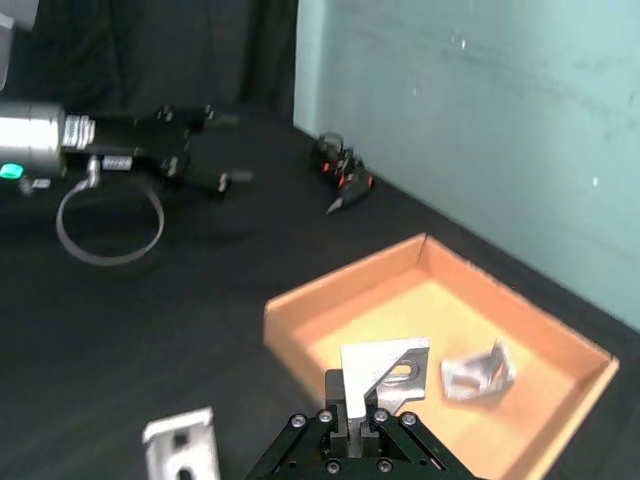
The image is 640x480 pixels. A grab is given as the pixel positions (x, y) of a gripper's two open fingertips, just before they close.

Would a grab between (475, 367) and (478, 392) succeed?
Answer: No

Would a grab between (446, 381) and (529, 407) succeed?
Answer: Yes

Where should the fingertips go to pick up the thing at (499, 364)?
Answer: [[472, 347], [487, 420]]

